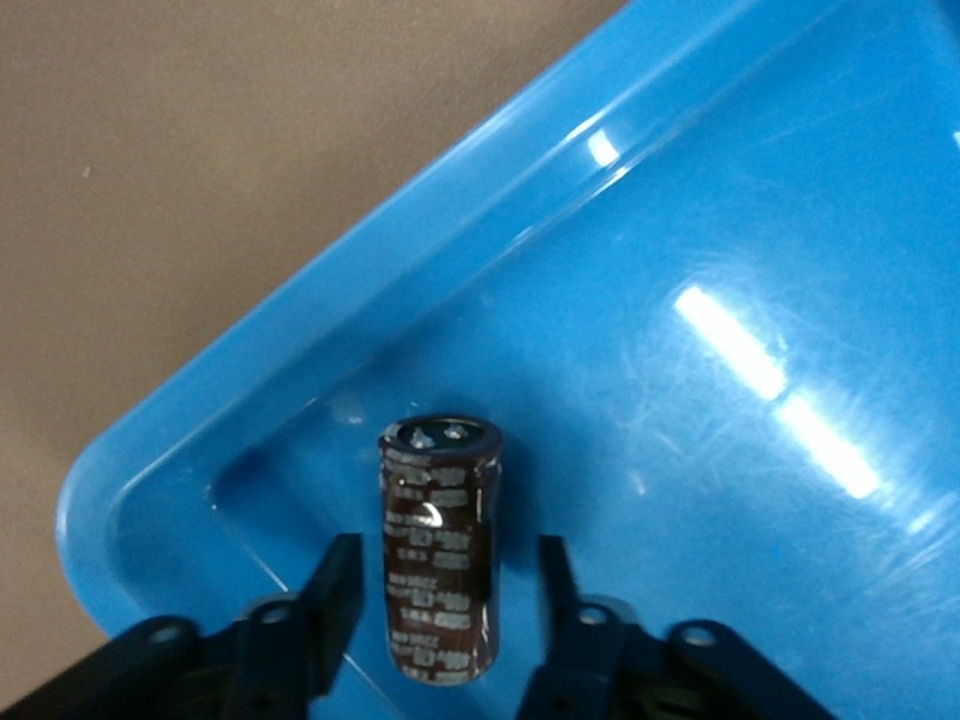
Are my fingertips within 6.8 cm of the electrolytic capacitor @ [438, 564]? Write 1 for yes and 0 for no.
1
